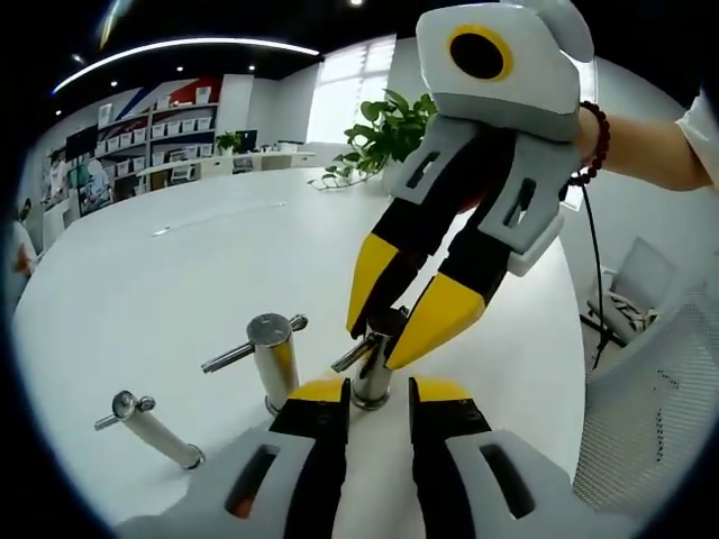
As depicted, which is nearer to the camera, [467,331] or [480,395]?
[480,395]

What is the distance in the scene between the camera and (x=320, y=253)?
294mm

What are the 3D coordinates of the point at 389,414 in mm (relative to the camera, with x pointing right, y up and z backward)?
(9, -85, -125)

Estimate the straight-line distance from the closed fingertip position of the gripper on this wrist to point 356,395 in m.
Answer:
0.023

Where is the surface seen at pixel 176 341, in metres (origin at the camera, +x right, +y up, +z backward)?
(-0.155, -0.053, -0.131)

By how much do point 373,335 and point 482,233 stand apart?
61 mm

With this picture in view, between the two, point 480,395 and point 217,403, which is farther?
point 480,395

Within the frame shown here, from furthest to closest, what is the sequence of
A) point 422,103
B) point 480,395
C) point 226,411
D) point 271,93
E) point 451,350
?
point 271,93 → point 422,103 → point 451,350 → point 480,395 → point 226,411

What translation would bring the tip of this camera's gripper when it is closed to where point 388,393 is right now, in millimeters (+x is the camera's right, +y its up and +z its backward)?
(5, -16, -18)

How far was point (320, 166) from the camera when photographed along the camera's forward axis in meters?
3.475

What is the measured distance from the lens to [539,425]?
0.114m

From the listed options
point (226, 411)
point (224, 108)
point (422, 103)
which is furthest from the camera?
point (224, 108)

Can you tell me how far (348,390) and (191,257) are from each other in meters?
0.271

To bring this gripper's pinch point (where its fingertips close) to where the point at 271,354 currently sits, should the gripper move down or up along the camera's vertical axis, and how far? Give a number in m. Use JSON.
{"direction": "up", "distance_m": 0.027}

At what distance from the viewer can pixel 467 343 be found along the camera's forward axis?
18.9 cm

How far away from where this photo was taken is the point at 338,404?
8.0 centimetres

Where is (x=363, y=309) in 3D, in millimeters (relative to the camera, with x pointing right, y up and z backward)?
(-5, -16, -105)

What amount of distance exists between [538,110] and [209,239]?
1.252 ft

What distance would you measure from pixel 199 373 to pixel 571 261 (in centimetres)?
240.5

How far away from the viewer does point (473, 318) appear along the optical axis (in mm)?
83

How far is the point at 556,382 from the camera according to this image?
0.490 feet

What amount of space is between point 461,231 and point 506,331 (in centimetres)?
17.0

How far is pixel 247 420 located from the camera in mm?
103

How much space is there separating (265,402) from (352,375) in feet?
0.196

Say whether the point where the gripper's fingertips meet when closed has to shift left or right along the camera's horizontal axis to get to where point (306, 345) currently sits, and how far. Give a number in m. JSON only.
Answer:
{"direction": "left", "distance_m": 0.054}

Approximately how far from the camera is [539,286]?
312mm

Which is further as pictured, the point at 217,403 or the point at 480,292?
the point at 217,403
